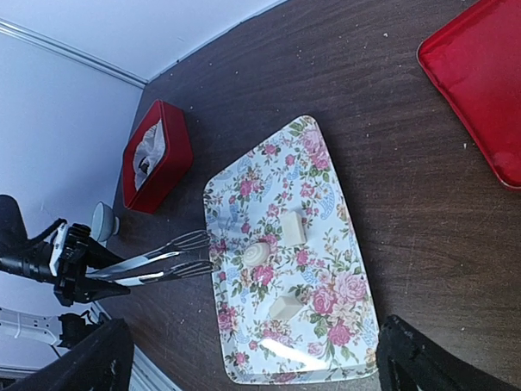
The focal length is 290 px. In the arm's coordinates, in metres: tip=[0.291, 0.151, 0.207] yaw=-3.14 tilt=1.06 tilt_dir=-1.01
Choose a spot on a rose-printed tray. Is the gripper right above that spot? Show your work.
Rose-printed tray: at (326, 344)
Going straight down, the gripper lands at: (406, 306)
Offset right in the picture ≈ -0.085 m
Offset up in the picture ≈ -0.032 m
Picture right, in the arm's axes = (cos(yaw), sin(yaw)) = (cos(-3.14), sin(-3.14)) = (-1.000, -0.002)
Picture up, in the arm's axes = (-sin(yaw), cos(yaw)) = (0.002, -1.000)
Move = offset right × picture right + offset up × picture up = -0.085 × (-1.000, -0.002) + (-0.032) × (0.002, -1.000) = (0.085, 0.032) m
New position = tip + move = (0.291, 0.151) + (0.085, 0.032) = (0.376, 0.183) m
Length of the move = √(0.085² + 0.032²) = 0.091 m
Lined up (within 0.02 m)? 0.091 ≥ 0.02, so no
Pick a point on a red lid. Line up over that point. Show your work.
Red lid: at (470, 59)
Going straight down, the gripper lands at: (406, 306)
Offset right in the picture ≈ 0.130 m
Offset up in the picture ≈ 0.212 m
Picture right, in the arm's axes = (cos(yaw), sin(yaw)) = (cos(-3.14), sin(-3.14)) = (-1.000, -0.002)
Picture up, in the arm's axes = (-sin(yaw), cos(yaw)) = (0.002, -1.000)
Move = offset right × picture right + offset up × picture up = 0.130 × (-1.000, -0.002) + 0.212 × (0.002, -1.000) = (-0.130, -0.212) m
New position = tip + move = (0.291, 0.151) + (-0.130, -0.212) = (0.161, -0.061) m
Length of the move = √((-0.130)² + (-0.212)²) = 0.249 m
Lined up before moving (within 0.02 m)? 0.249 ≥ 0.02, so no
